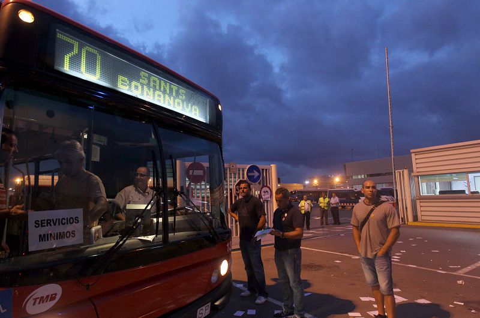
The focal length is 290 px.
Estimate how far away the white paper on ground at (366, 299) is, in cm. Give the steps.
Edge pixels: (359, 298), (374, 299)
True size ≈ 24.4 cm
Apparent size = √((374 - 359)² + (299 - 298)²) = 15 px
Distance = focal length · true size / apparent size = 290 · 24.4 / 15 = 471.7 cm
